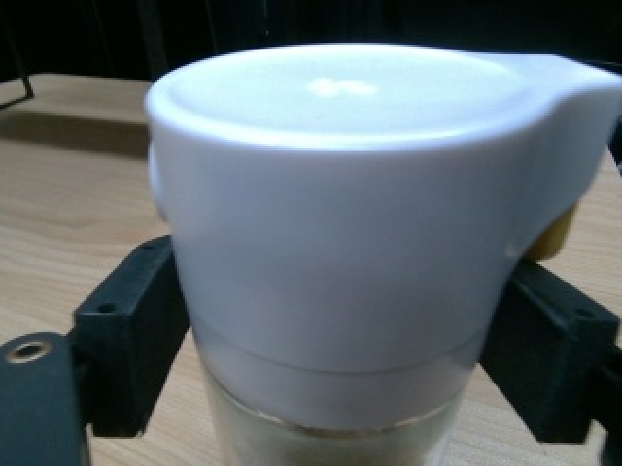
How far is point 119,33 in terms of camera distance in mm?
1052

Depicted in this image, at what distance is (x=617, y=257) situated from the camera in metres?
0.240

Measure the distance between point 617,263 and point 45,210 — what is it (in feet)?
1.182

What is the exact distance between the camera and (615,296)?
215mm

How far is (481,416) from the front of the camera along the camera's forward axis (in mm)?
156

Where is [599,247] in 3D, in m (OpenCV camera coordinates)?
(0.162, 0.008, 0.247)

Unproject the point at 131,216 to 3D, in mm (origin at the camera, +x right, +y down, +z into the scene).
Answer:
(-125, -11, 285)

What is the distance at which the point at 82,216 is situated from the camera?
0.285m

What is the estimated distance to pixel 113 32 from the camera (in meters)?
1.049

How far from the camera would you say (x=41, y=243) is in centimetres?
25.8

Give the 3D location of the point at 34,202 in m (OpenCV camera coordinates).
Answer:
(-0.206, -0.022, 0.301)

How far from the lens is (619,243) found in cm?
25.0

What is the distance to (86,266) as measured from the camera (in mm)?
241

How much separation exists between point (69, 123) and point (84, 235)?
0.815 ft
